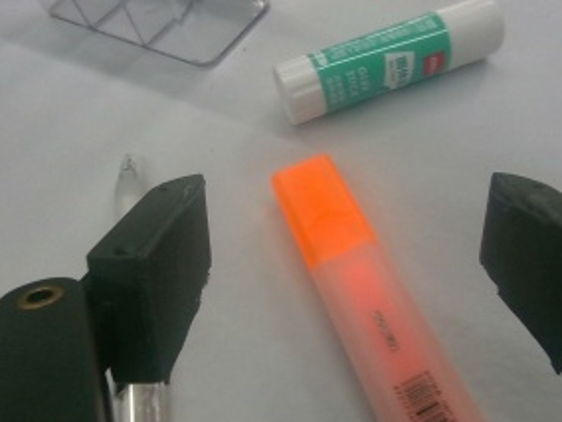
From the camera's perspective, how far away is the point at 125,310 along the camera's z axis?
0.236 ft

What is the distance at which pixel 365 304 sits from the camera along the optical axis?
12.7 centimetres

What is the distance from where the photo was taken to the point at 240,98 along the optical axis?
20.4 cm

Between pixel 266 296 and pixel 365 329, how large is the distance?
41 mm

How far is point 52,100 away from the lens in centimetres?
22.5

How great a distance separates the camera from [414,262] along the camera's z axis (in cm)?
14.8

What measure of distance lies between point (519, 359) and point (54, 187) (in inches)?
7.57

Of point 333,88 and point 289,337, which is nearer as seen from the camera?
point 289,337

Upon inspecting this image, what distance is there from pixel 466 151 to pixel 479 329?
0.237 ft

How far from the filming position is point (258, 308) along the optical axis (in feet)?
0.49

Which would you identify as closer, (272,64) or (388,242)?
(388,242)

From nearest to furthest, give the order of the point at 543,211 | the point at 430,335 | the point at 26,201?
1. the point at 543,211
2. the point at 430,335
3. the point at 26,201

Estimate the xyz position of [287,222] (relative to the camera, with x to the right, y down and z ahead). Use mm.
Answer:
(3, 4, 152)

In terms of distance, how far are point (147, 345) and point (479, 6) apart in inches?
7.20

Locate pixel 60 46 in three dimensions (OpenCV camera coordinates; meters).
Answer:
(-0.122, -0.091, 0.247)

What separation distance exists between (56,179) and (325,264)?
0.13 meters

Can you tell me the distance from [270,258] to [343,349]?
0.138 ft

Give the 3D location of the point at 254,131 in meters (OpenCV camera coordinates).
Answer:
(-0.011, -0.035, 0.192)

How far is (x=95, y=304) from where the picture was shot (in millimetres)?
73

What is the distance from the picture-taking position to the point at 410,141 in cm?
17.5

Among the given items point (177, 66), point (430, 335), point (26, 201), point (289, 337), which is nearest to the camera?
point (430, 335)

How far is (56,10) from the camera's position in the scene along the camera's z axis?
0.830ft

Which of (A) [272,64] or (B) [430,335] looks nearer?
(B) [430,335]
